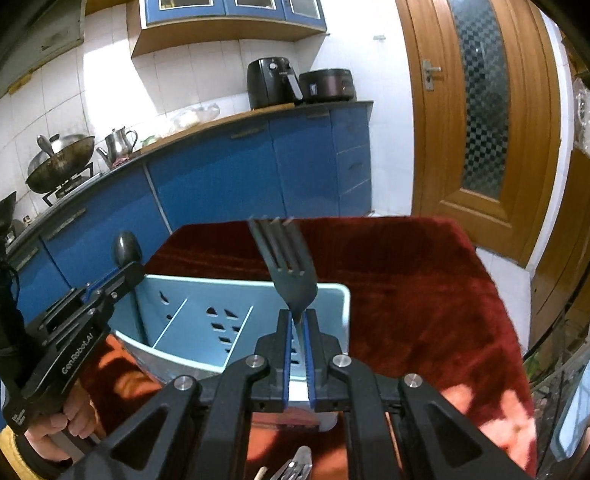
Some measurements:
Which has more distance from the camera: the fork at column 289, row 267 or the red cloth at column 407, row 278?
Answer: the red cloth
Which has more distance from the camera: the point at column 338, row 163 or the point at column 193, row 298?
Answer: the point at column 338, row 163
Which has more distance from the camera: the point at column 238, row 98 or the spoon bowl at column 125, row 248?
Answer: the point at column 238, row 98
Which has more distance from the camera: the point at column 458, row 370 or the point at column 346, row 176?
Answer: the point at column 346, row 176
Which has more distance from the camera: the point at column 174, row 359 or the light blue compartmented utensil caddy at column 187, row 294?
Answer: the light blue compartmented utensil caddy at column 187, row 294
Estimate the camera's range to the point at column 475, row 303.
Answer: about 19 centimetres
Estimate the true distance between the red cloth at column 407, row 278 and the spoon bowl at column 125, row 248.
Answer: about 30 centimetres
